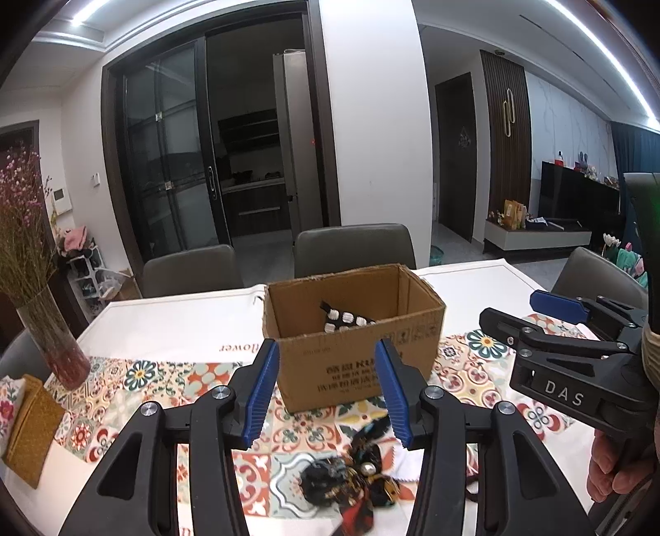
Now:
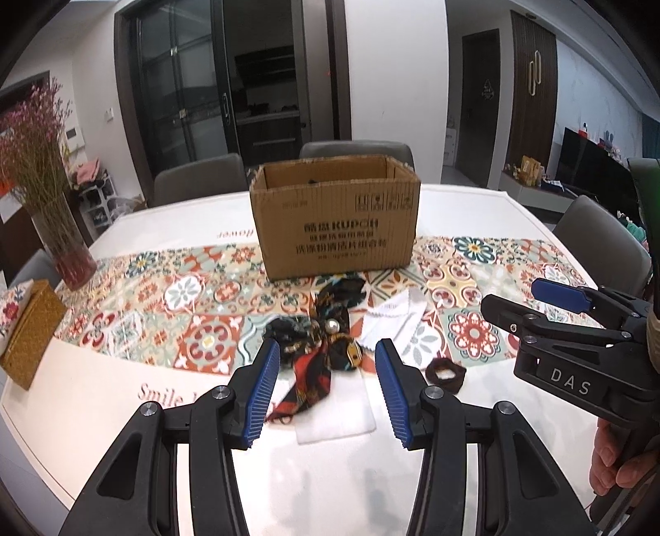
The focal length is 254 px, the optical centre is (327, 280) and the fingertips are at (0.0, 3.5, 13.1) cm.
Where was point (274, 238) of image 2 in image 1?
[294, 380]
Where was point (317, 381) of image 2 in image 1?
[362, 523]
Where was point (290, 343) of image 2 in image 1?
[328, 488]
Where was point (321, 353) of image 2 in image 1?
[365, 502]
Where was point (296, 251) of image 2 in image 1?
[318, 389]
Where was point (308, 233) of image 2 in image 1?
[331, 374]
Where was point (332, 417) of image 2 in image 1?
out of view
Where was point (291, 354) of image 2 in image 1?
[330, 499]
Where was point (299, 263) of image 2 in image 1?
[320, 398]
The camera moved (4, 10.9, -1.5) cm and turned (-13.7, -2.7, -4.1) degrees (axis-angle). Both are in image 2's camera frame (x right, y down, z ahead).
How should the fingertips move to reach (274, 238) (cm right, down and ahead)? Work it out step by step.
Same point in image 1: (294, 380)
Lens distortion: too large to triangulate
Depth by eye ≈ 34.6 cm
Right of the camera ≈ -7.4 cm
Down from the camera ≈ -5.8 cm
From the fingertips = (right, down, depth) - fingertips = (-7.4, -5.8, 34.6) - (0.0, 3.5, 13.1) = (-7.4, -9.3, 21.5) cm
Would the fingertips close on that exact spot? no
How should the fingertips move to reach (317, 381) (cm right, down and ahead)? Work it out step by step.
Same point in image 1: (362, 523)
Lens distortion: too large to triangulate
Depth by eye ≈ 24.1 cm
Right of the camera ≈ -1.0 cm
Down from the camera ≈ 10.1 cm
From the fingertips = (right, down, depth) - fingertips = (-1.0, 10.1, 24.1) - (0.0, 3.5, 13.1) = (-1.0, 6.6, 11.0) cm
Would the fingertips close on that exact spot? no
